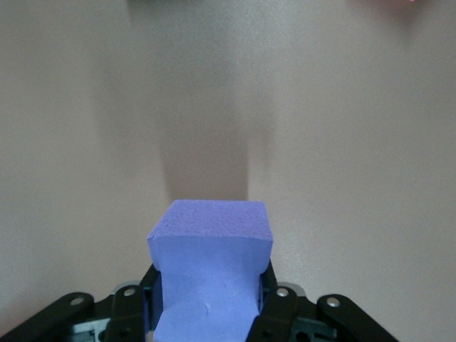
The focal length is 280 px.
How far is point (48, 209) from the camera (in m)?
0.245
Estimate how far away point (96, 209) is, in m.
0.244
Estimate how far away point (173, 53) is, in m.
0.222
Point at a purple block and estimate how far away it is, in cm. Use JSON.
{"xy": [209, 246], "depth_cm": 13.0}
